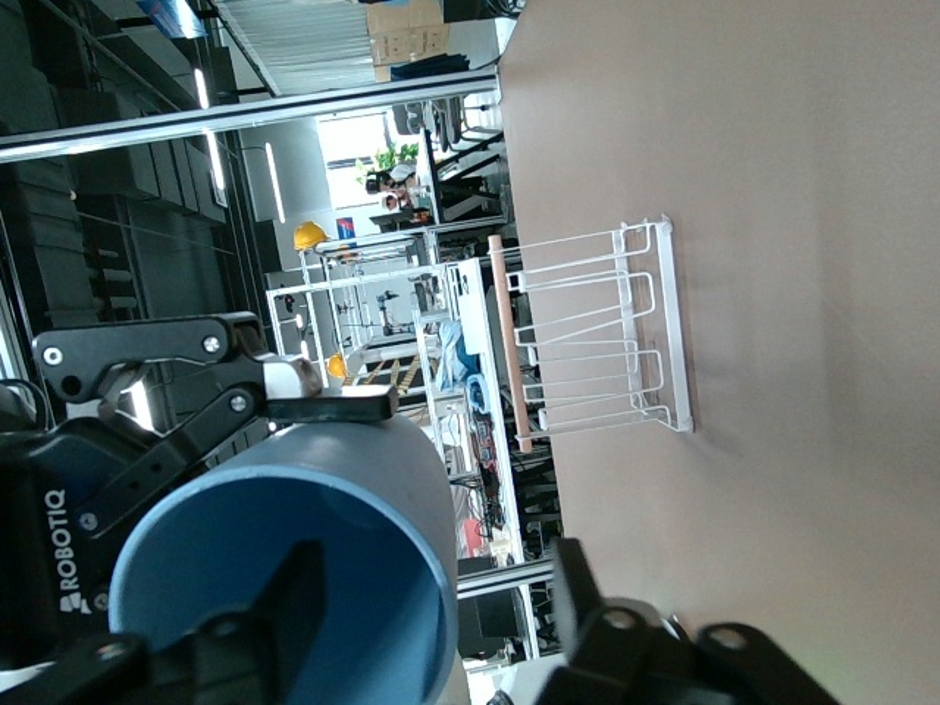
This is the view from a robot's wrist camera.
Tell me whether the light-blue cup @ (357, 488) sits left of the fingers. Yes.
